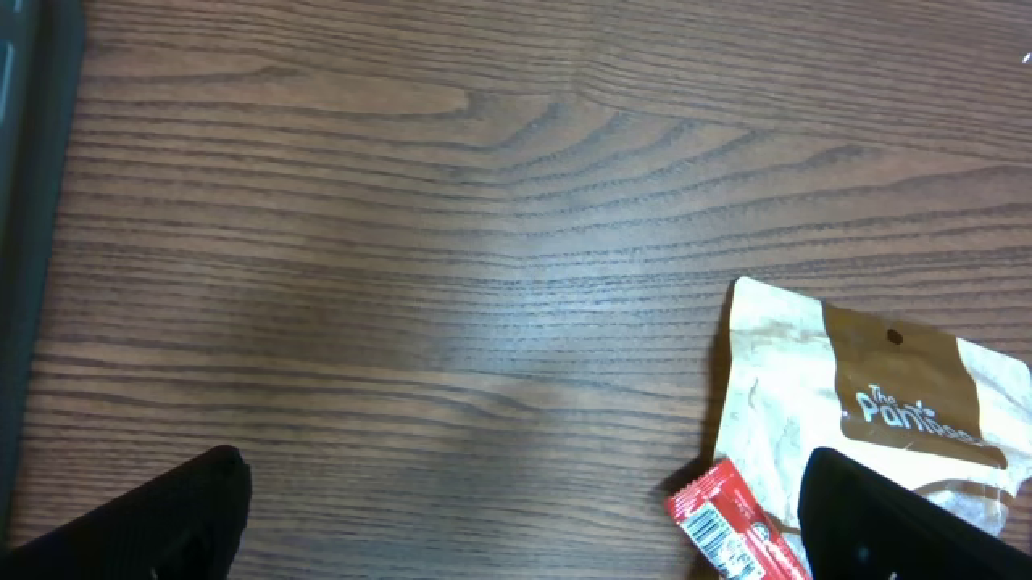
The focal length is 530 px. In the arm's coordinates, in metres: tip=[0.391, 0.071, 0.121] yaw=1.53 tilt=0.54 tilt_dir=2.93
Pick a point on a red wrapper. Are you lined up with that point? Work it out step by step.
Red wrapper: pixel (715, 508)
Where the gripper would land: (483, 394)
Offset right in the image: about 0.094 m
Offset up in the image: about -0.044 m
Image right, in the arm's axes = (cos(yaw), sin(yaw)) = (cos(1.53), sin(1.53)) = (0.041, 0.999)
Image up, in the arm's axes = (-sin(yaw), cos(yaw)) = (-0.999, 0.041)
Move = offset right * image right + offset up * image up = 0.094 * (0.041, 0.999) + (-0.044) * (-0.999, 0.041) = (0.048, 0.092) m
New position = tip + move = (0.391, 0.071) + (0.048, 0.092) = (0.439, 0.163) m
Length of the move = sqrt(0.048^2 + 0.092^2) = 0.104 m
Lined up (within 0.02 m)? 0.104 >= 0.02, so no
